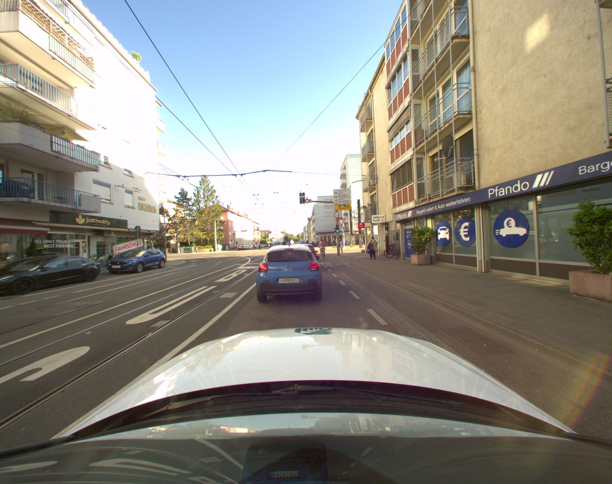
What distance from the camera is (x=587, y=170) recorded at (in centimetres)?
480

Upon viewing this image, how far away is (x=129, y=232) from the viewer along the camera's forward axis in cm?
2200

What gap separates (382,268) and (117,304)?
997 cm

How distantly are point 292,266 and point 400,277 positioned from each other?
466 centimetres

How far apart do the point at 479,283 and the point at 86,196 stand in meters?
21.0

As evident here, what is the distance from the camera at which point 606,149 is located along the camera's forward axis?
456cm

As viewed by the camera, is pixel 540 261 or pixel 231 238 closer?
pixel 540 261

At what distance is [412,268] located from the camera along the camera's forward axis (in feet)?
33.6

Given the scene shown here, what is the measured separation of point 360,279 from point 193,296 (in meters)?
5.98

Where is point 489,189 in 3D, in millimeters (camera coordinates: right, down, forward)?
(5677, -1583, 7249)

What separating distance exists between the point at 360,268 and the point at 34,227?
17.5 meters

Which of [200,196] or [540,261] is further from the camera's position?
[200,196]

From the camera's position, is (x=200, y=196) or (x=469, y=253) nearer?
(x=469, y=253)

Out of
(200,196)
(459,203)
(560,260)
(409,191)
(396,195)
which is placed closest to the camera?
(560,260)

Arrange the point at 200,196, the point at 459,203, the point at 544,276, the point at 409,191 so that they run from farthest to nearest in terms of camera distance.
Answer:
the point at 200,196 → the point at 409,191 → the point at 459,203 → the point at 544,276

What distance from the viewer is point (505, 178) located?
7.23 metres

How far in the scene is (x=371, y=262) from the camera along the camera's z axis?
46.0 feet

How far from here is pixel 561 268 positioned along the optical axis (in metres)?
5.84

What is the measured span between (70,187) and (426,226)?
22.1 metres

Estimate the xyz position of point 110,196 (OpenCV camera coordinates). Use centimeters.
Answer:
(-1587, -345, 1821)

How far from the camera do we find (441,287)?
21.0ft

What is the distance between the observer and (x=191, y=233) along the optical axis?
183 ft

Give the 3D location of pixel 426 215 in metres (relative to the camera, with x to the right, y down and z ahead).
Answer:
(6.08, -1.29, 11.98)
